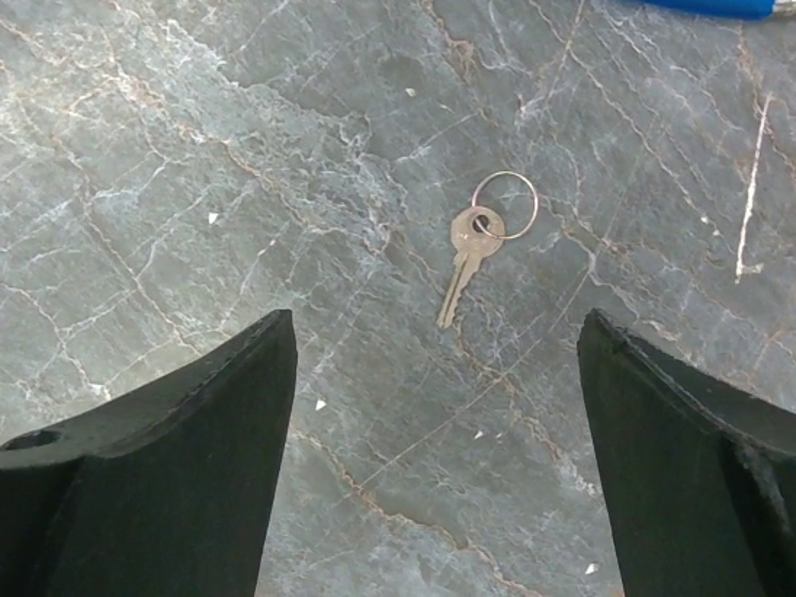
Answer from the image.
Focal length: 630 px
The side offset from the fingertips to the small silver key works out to 1.2 cm to the right.
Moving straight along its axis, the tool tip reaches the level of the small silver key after 5.5 cm.
